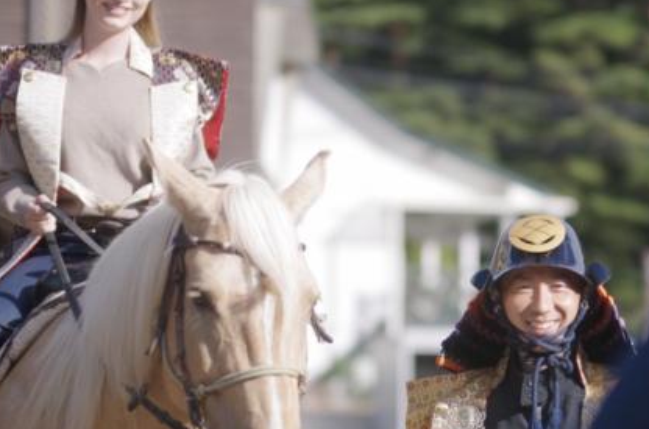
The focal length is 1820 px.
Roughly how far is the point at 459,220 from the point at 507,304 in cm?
4502

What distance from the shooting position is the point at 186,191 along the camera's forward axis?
4.25m

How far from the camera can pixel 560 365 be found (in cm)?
441

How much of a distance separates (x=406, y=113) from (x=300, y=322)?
5165cm

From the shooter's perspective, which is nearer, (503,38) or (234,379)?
(234,379)

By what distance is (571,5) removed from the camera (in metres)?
58.0

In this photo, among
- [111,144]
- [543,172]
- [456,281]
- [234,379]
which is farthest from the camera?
[543,172]

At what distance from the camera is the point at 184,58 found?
213 inches

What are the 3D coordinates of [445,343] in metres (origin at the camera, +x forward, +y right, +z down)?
(4.59, 0.30, 0.33)

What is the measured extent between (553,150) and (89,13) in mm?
50020

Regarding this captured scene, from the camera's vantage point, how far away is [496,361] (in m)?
4.56

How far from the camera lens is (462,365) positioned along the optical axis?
457cm

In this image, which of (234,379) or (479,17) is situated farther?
(479,17)

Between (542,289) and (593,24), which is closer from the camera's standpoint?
(542,289)

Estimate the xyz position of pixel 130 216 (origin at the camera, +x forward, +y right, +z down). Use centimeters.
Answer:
(521, -56, 0)

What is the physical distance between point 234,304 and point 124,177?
1.30 meters

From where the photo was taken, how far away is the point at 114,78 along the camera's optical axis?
17.3ft

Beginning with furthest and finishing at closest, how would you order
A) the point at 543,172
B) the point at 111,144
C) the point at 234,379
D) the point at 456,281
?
the point at 543,172 → the point at 456,281 → the point at 111,144 → the point at 234,379

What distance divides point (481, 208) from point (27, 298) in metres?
41.0

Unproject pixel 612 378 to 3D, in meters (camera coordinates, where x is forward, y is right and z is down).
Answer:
(4.47, 0.70, 0.40)

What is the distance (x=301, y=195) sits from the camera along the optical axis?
4411 millimetres

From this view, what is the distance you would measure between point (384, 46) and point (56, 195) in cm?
5272

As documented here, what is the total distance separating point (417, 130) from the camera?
54.7 m
